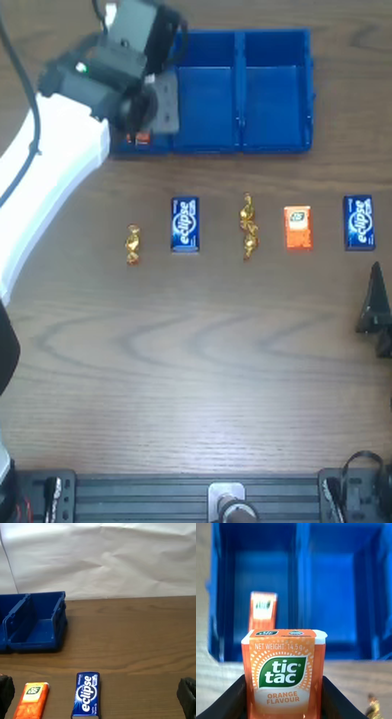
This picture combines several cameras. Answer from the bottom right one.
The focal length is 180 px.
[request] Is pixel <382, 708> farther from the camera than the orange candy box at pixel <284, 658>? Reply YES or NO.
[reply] YES
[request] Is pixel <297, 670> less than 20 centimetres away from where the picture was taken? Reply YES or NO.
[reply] YES
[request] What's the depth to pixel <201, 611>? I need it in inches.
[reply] 10 inches
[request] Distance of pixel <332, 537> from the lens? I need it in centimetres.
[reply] 24 centimetres
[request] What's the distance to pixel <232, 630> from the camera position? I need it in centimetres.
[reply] 24 centimetres
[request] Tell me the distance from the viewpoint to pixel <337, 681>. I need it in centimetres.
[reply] 26 centimetres
